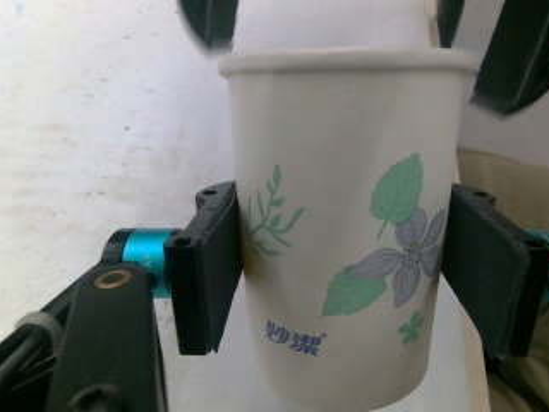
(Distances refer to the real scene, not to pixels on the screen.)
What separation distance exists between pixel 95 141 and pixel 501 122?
1140mm

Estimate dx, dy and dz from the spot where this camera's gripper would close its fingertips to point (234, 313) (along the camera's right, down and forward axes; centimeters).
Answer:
(-3.9, 4.6, 7.4)

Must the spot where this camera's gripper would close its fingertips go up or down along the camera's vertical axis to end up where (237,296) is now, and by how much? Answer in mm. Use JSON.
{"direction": "down", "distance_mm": 38}

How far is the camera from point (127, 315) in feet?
0.203

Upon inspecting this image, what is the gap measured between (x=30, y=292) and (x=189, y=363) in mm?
87

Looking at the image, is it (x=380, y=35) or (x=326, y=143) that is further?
(x=380, y=35)

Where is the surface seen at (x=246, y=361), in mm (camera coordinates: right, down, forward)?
(-13, 73, 176)

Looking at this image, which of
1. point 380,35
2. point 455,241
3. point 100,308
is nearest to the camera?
point 100,308

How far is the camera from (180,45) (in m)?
0.271

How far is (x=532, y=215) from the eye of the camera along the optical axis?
12.37 inches

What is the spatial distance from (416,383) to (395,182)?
0.054 meters

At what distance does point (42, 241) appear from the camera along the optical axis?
0.204 metres

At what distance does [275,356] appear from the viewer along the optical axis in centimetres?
9.1

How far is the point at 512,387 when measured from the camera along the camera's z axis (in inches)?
11.47

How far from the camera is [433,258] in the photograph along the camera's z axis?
8.4 centimetres

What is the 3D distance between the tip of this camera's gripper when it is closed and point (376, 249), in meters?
0.036

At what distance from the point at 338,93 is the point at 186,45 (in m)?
0.236

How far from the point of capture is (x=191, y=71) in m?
0.260

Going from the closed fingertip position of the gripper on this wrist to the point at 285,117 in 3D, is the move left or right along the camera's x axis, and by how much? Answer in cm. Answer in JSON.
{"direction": "left", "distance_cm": 1.7}

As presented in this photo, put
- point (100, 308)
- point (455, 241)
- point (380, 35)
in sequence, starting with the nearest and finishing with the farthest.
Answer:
point (100, 308) → point (455, 241) → point (380, 35)

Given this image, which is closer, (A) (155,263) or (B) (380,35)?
(A) (155,263)

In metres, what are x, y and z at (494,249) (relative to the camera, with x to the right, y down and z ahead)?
(0.046, 0.009, 0.074)

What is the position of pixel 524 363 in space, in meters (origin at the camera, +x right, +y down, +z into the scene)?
(0.200, 0.126, 0.279)

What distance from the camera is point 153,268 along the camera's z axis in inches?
3.16

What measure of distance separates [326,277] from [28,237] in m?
0.187

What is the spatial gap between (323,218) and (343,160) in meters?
0.013

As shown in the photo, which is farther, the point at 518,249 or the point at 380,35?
the point at 380,35
